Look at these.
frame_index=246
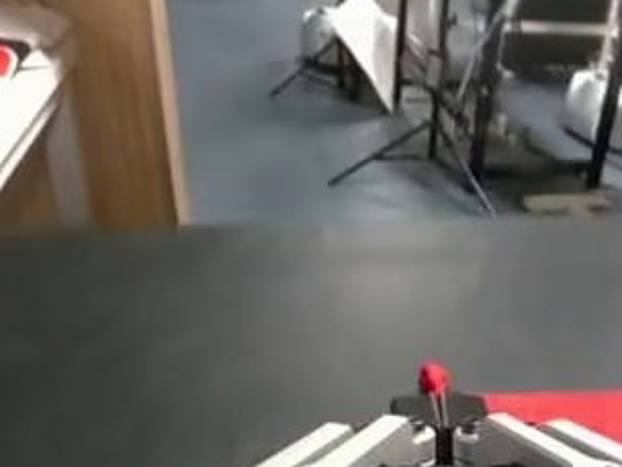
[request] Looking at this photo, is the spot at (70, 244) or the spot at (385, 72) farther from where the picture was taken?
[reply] spot at (385, 72)
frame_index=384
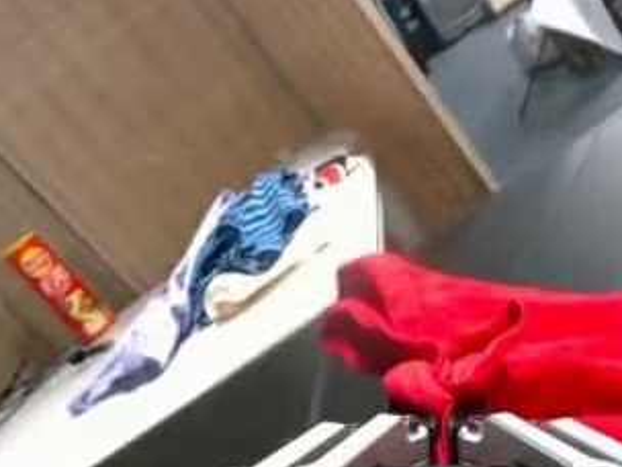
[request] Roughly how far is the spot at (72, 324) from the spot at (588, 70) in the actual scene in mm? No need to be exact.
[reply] 2707
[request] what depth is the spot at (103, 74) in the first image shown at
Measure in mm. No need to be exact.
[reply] 970
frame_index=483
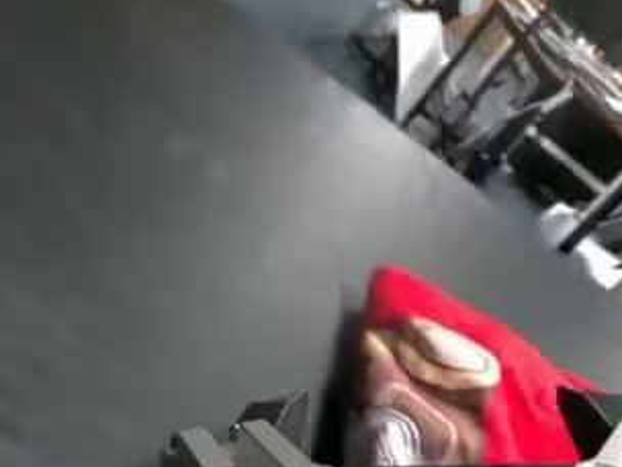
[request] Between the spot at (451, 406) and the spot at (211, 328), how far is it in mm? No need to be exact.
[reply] 94
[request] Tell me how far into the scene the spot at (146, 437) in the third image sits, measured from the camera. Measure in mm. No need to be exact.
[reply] 207
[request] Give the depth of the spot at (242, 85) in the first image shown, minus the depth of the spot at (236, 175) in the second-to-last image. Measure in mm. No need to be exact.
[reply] 2071
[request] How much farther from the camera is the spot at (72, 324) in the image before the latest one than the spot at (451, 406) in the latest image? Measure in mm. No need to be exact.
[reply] 974
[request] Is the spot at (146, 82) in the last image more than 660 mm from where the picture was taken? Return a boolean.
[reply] False
